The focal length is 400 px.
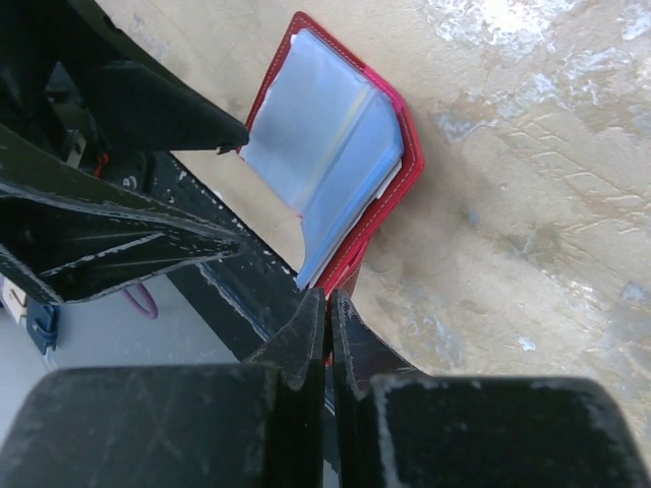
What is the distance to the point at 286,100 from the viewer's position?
0.248 metres

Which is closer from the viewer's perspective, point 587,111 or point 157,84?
point 587,111

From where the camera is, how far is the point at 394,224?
23.1cm

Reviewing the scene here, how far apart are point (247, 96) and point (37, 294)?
0.180 meters

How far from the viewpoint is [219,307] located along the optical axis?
343 millimetres

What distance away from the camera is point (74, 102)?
0.368m

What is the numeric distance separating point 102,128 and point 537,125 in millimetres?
213

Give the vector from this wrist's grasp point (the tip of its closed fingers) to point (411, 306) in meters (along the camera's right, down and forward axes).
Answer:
(0.048, 0.016, 0.088)

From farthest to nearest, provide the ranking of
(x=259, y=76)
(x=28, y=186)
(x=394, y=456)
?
(x=259, y=76), (x=28, y=186), (x=394, y=456)

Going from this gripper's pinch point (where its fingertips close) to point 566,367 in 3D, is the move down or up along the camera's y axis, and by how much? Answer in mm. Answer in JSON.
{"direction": "down", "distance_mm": 39}

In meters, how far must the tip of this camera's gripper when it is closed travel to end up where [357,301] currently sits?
0.114

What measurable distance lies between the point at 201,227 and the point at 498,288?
0.483ft

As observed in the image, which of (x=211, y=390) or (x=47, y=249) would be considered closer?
(x=211, y=390)

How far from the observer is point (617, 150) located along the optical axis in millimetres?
161

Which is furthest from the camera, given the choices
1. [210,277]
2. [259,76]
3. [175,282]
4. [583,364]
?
[175,282]

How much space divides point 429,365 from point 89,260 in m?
0.188

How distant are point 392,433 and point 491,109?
0.187 metres

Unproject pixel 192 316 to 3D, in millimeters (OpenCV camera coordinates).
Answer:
(-132, 62, 374)

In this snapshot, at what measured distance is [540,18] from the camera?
0.166 metres

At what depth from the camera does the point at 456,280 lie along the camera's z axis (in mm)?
217

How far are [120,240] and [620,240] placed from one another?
20.7cm

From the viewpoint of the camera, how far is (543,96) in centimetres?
17.2

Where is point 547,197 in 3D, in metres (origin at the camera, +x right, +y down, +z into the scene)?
(0.097, -0.024, 0.180)

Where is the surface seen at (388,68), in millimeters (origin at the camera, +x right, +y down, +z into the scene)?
(29, -96, 211)

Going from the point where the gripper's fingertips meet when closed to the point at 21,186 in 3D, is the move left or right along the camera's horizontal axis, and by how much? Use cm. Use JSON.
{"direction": "left", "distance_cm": 9.3}

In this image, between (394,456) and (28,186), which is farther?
(28,186)

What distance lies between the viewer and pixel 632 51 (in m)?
0.151
